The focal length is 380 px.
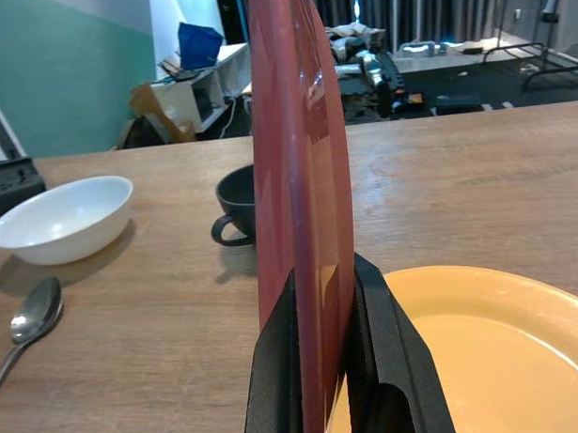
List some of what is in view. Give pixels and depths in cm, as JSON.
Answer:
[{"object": "flat yellow plate", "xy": [472, 350], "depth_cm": 23.5}]

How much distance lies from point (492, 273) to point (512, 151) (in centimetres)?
25.5

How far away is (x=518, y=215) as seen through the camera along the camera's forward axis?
35.0 cm

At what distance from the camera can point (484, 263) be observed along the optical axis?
0.301 m

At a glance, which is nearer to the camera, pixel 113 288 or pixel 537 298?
pixel 537 298

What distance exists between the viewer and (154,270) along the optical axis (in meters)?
0.367

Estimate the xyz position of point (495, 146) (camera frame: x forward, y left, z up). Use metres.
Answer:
(0.479, -0.260, 0.089)

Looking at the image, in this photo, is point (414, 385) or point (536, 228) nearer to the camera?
point (414, 385)

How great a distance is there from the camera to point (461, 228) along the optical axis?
0.348m

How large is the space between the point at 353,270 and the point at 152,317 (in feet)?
0.878

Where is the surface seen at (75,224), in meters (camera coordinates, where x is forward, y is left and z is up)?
(0.457, 0.259, -0.010)

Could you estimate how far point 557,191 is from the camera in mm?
372

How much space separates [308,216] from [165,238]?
1.236ft

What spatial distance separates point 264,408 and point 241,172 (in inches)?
12.99

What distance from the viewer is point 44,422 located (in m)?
0.246

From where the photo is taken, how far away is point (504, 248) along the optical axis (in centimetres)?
31.4

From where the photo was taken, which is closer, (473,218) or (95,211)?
(473,218)

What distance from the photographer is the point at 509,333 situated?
24.0 cm
